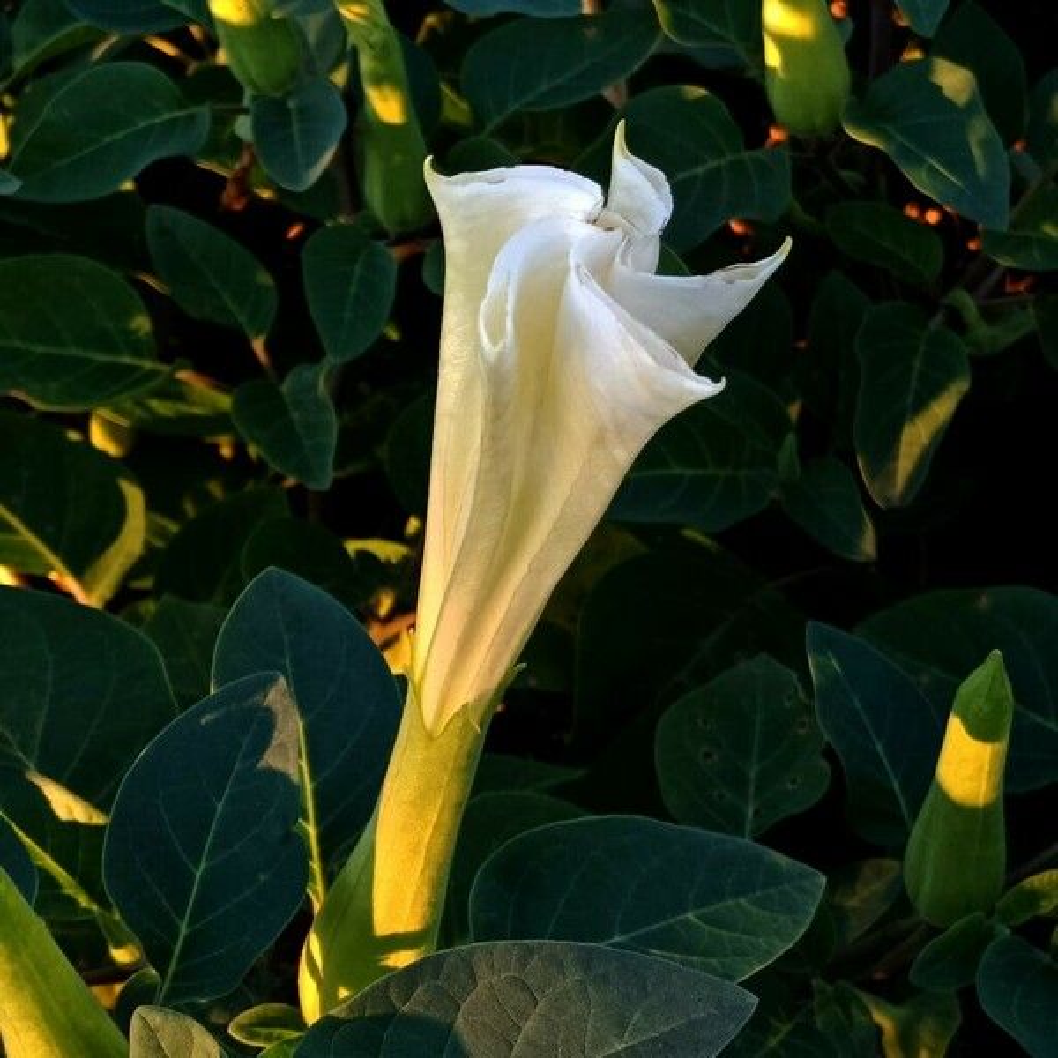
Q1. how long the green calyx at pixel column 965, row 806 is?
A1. approximately 6.1cm

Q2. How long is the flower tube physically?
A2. approximately 16.2cm

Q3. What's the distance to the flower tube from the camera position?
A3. approximately 51.2cm

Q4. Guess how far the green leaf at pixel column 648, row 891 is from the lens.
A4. approximately 61.1cm

